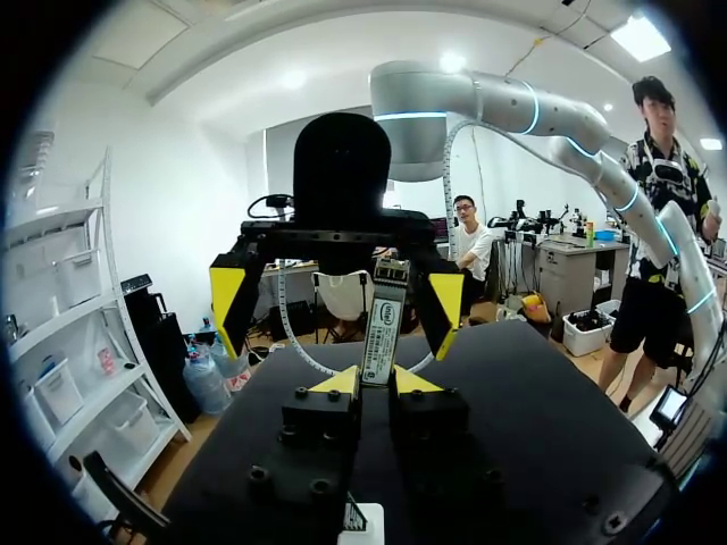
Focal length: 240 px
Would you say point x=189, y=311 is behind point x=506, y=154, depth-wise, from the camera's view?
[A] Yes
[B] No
[B] No
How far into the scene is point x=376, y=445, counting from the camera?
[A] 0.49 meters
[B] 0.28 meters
[B] 0.28 meters
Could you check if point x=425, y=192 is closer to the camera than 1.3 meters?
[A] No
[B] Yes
[A] No
